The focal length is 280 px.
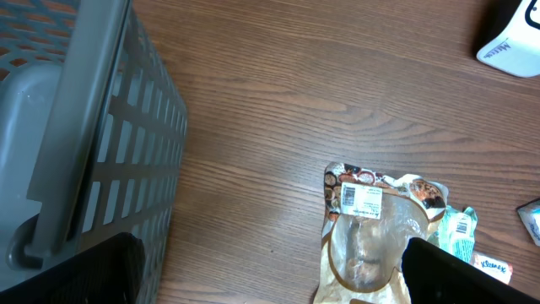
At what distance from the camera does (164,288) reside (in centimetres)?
36.1

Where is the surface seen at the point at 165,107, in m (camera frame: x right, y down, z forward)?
(-0.093, -0.040, 0.242)

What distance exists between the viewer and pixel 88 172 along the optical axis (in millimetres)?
113

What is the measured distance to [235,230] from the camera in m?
0.369

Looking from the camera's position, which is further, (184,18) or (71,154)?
(184,18)

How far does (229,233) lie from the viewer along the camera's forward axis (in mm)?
368

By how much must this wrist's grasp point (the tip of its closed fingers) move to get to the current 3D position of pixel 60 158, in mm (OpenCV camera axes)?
(-80, -32, 8)

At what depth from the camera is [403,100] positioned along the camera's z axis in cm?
38.7

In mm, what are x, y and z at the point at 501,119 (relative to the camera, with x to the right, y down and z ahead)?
(329, -48, 388)

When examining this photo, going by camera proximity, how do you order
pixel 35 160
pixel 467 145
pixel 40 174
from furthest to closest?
pixel 467 145 > pixel 35 160 > pixel 40 174

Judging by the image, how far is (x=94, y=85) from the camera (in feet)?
0.352

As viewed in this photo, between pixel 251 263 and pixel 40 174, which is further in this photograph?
pixel 251 263

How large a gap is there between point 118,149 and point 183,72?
261mm

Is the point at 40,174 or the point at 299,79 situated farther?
the point at 299,79

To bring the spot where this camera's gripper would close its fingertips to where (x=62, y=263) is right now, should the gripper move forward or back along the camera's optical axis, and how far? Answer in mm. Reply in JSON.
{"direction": "back", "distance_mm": 26}

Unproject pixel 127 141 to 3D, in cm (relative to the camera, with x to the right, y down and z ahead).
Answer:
(-8.6, -0.7, 16.4)

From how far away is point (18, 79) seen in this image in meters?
0.349

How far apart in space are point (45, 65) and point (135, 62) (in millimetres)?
295

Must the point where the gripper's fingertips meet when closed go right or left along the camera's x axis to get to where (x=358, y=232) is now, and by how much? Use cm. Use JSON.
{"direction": "right", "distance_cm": 11.1}

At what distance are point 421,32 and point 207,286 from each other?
468mm

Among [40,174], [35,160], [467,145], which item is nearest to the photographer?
[40,174]

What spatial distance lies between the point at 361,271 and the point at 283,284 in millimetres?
103

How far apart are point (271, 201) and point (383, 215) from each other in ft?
0.467

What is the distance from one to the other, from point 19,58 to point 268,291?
1.415 feet

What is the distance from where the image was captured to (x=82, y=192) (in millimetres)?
112

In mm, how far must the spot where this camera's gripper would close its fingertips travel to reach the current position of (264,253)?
290

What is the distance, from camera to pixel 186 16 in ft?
1.291
